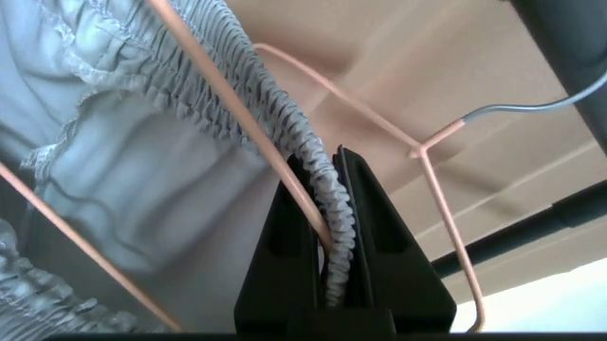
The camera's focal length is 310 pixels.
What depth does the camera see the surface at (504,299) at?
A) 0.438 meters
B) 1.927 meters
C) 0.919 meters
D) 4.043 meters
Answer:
C) 0.919 meters
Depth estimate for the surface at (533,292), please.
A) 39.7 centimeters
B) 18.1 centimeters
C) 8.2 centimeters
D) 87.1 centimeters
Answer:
D) 87.1 centimeters
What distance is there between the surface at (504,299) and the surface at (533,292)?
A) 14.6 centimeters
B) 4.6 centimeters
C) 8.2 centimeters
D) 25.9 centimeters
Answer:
C) 8.2 centimeters
